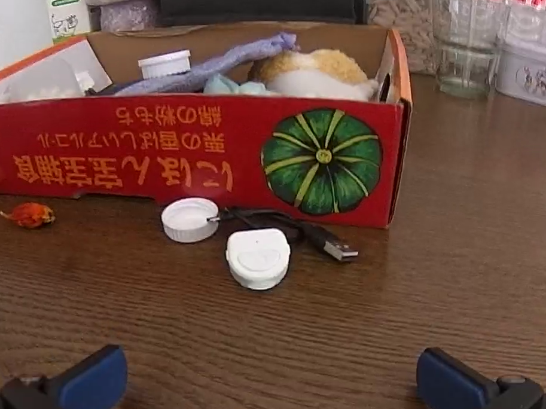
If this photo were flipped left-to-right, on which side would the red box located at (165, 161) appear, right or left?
right
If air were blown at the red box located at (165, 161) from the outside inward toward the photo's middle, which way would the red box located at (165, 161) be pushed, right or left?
right
